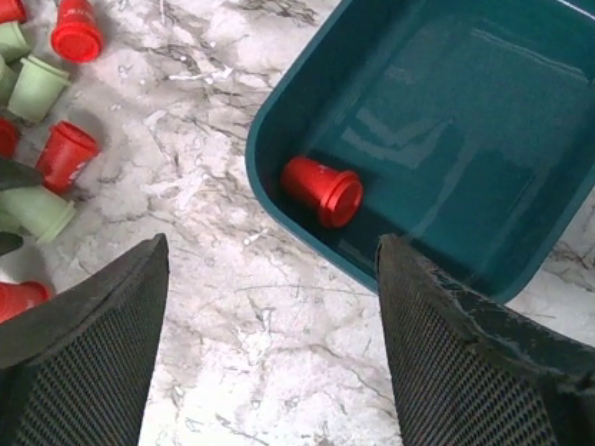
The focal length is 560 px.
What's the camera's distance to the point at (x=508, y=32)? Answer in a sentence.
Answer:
In camera coordinates, the point at (x=508, y=32) has a depth of 0.361 meters.
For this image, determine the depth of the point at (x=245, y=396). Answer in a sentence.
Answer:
Relative to the camera, the point at (x=245, y=396) sits at a depth of 0.342 meters.
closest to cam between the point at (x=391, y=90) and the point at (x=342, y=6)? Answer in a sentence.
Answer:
The nearer to the camera, of the point at (x=391, y=90) and the point at (x=342, y=6), is the point at (x=342, y=6).
